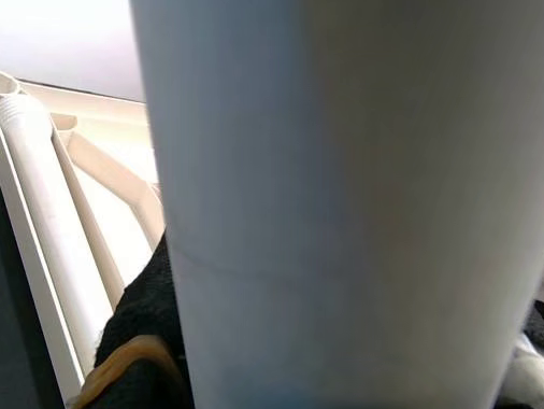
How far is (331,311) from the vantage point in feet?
0.18

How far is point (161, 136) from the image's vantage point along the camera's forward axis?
0.06m

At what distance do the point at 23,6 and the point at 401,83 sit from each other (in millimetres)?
615

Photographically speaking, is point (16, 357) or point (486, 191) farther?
point (16, 357)

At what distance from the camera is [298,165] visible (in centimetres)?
4.8

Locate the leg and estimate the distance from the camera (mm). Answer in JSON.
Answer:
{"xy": [342, 175], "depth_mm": 48}

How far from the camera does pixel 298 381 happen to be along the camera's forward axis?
0.206ft

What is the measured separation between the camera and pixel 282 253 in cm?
5.4

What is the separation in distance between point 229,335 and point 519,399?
48 millimetres

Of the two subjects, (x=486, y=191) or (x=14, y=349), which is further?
(x=14, y=349)

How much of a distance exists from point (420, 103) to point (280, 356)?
0.126 ft

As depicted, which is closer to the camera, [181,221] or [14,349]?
[181,221]

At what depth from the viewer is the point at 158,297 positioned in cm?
7.2

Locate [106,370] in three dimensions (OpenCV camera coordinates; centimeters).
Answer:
(-2.6, 2.6, 6.9)

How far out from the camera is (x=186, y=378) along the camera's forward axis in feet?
0.23

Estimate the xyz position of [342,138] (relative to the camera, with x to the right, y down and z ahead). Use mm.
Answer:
(8, -7, 46)

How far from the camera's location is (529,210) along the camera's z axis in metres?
0.05
